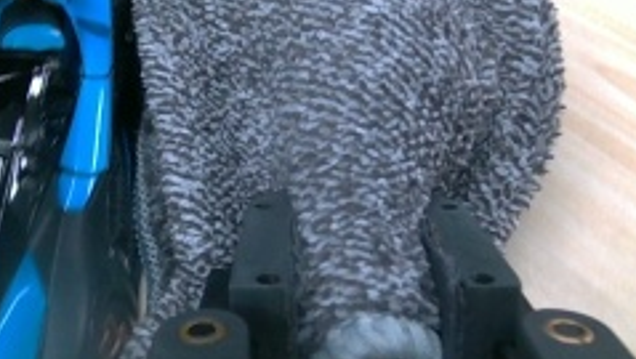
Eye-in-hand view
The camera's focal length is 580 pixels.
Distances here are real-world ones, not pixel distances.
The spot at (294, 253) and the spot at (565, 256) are 7.2 cm apart.
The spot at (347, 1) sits 9.8 cm from the camera.
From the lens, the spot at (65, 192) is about 10.6 cm away.
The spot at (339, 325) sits 7.1 cm from the camera.
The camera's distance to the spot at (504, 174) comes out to 9.9 cm.
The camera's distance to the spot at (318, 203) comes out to 8.3 cm.
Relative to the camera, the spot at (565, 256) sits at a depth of 12.2 cm.
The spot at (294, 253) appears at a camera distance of 7.5 cm.
